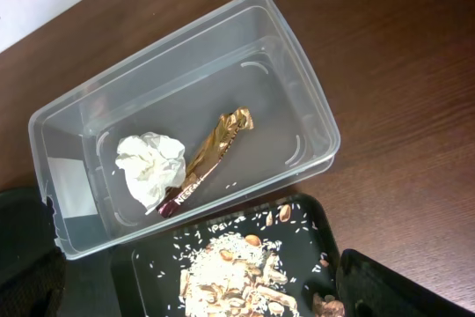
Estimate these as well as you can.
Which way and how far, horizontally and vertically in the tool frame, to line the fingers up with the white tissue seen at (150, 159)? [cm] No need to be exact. 6 cm to the left; 8 cm down
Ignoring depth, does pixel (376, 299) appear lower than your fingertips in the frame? yes
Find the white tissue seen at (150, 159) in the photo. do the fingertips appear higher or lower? lower
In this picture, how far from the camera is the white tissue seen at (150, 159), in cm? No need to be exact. around 35 cm
